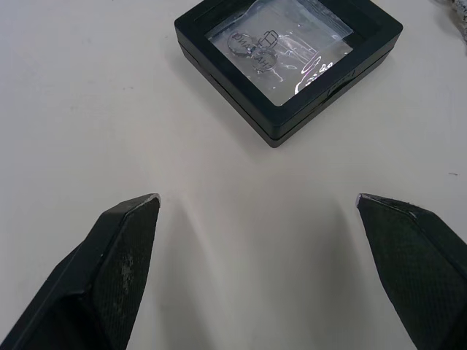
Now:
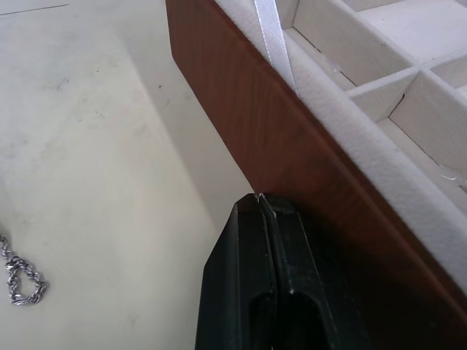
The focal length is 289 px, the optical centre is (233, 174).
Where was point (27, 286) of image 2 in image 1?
out of view
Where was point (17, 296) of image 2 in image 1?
out of view
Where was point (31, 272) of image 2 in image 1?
out of view
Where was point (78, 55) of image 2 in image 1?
out of view
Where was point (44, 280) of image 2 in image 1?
out of view
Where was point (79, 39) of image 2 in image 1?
out of view
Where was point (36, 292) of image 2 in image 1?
out of view
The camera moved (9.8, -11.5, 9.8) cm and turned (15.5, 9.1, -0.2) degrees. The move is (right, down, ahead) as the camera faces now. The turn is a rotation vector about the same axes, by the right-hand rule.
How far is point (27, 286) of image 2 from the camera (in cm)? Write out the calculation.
Match in image 1: out of view, so can't triangulate
Depth ≈ 8.9 cm
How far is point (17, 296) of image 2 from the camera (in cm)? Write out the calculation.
Match in image 1: out of view, so can't triangulate
Depth ≈ 8.8 cm
